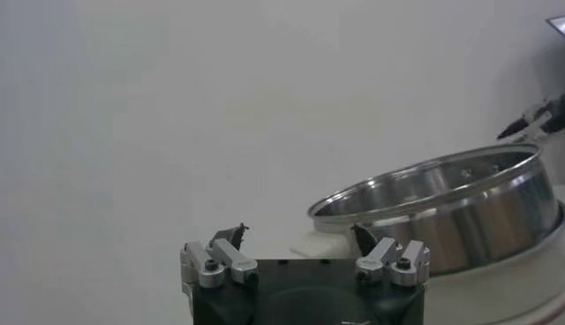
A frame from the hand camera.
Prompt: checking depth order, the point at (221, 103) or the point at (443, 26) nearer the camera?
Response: the point at (221, 103)

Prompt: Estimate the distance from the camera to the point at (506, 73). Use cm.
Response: approx. 82.6 cm

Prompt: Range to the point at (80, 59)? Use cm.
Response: approx. 58.9 cm

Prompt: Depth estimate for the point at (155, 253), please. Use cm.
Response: approx. 62.7 cm

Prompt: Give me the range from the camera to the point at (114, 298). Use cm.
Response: approx. 61.1 cm

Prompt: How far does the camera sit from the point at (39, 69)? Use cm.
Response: approx. 57.4 cm

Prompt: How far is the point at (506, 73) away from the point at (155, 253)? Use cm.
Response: approx. 104.3 cm

